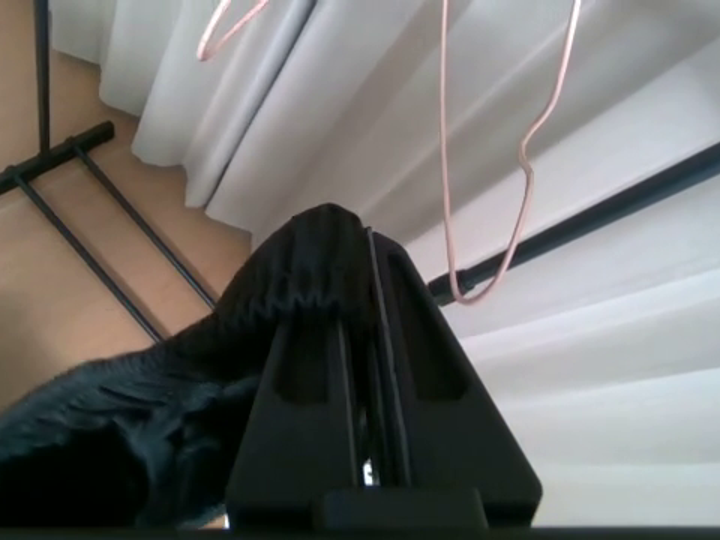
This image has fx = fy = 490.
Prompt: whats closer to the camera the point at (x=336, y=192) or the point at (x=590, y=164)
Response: the point at (x=590, y=164)

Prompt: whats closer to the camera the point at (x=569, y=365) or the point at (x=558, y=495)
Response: the point at (x=569, y=365)

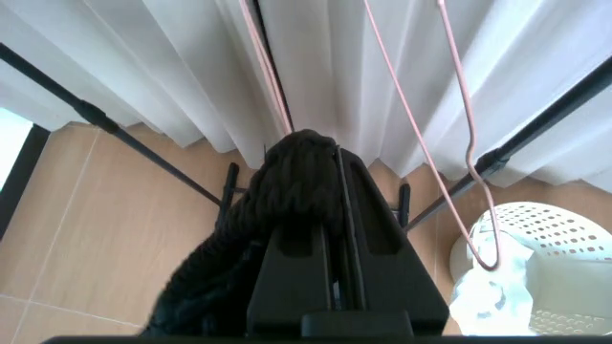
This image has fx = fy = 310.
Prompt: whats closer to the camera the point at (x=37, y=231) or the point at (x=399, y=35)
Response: the point at (x=399, y=35)

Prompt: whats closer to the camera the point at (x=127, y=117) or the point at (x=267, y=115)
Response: the point at (x=267, y=115)

